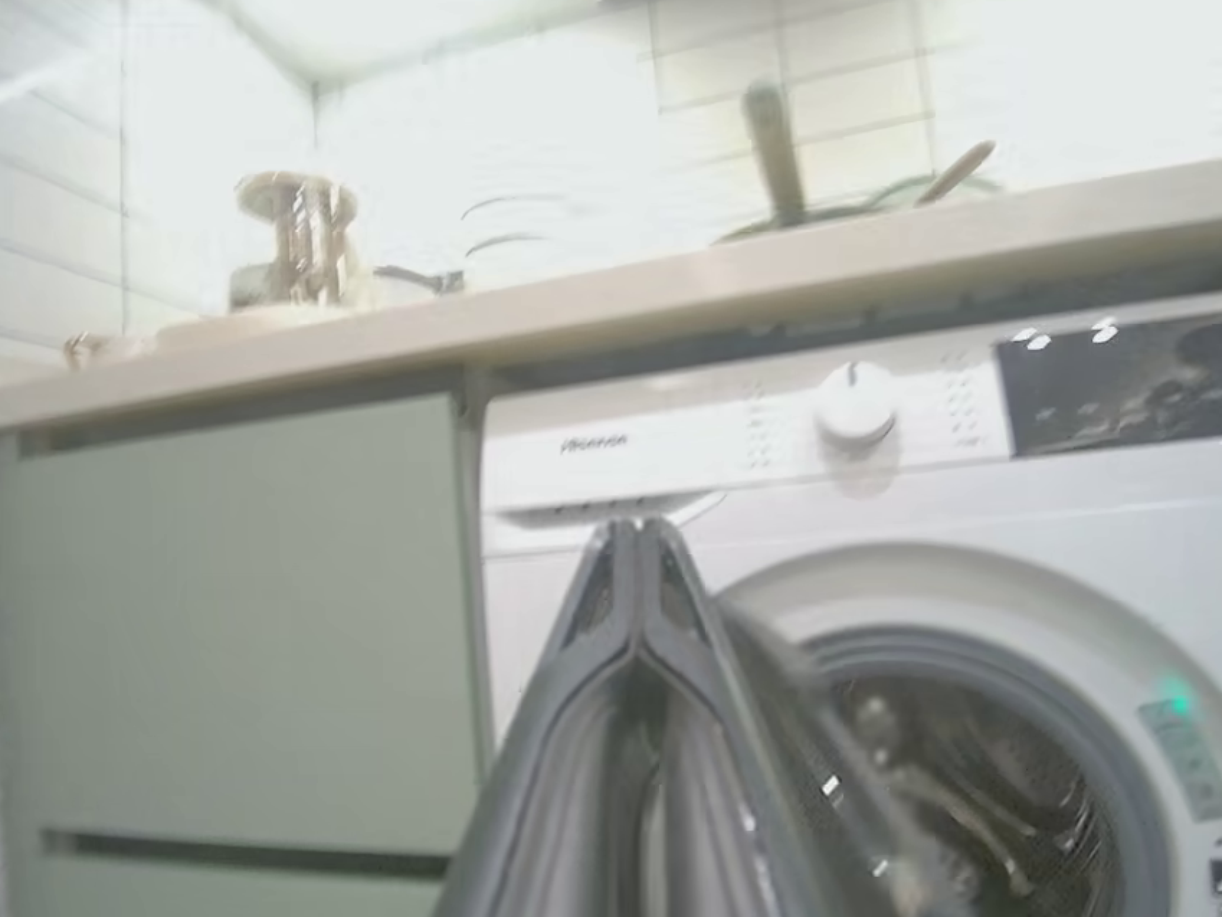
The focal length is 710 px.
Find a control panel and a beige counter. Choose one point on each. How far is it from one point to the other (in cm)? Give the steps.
Control panel: pixel (1120, 389), depth ≈ 43.6 cm
Beige counter: pixel (746, 272), depth ≈ 47.1 cm
Gap in the image plane ≈ 24.2 cm
Depth gap = 47.1 - 43.6 = 3.5 cm
Total distance = √(gap in the image plane² + depth gap²) = √(24.2² + 3.5²) = 24.5 cm
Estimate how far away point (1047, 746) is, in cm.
47.0
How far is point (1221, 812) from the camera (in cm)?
42.8
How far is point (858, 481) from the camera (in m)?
0.474
